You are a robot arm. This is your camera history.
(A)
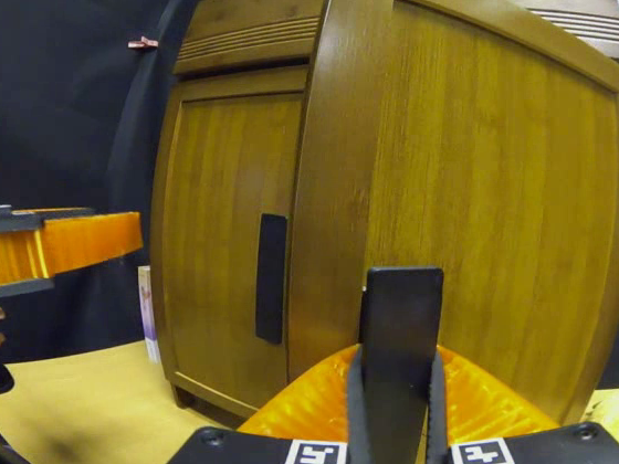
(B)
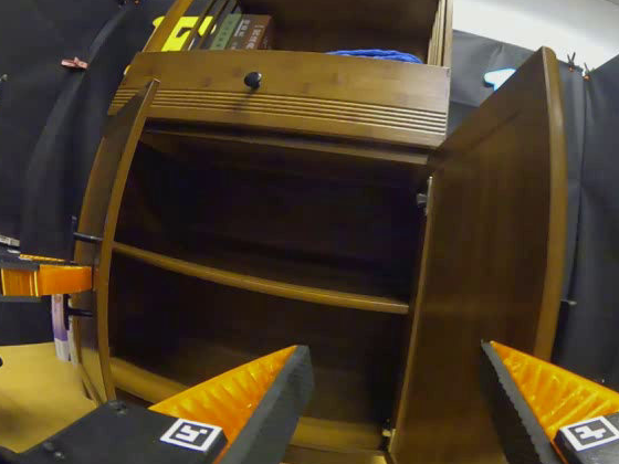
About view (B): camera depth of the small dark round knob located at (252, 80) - 18.4 inches.
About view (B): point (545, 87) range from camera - 6.2 inches.
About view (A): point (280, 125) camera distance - 14.4 inches.
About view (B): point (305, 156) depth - 21.0 inches.
